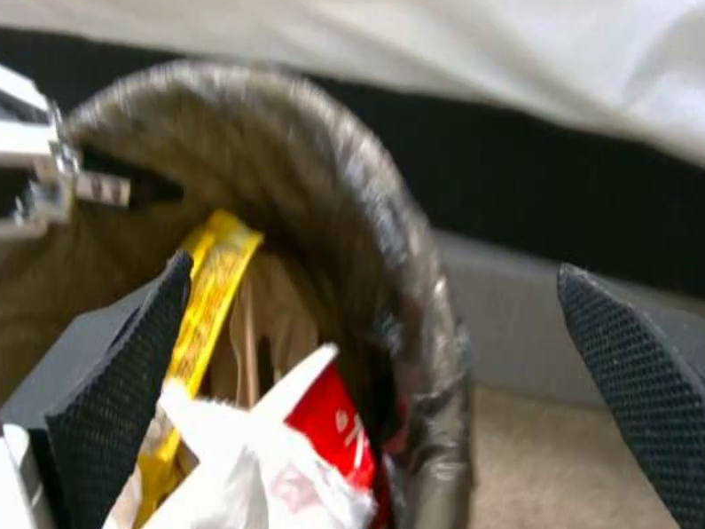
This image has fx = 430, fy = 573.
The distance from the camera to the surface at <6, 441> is 6 cm.
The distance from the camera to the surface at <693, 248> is 38 cm.
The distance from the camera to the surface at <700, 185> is 35 cm.
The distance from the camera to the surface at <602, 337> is 10 cm.
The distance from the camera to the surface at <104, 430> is 8 cm.
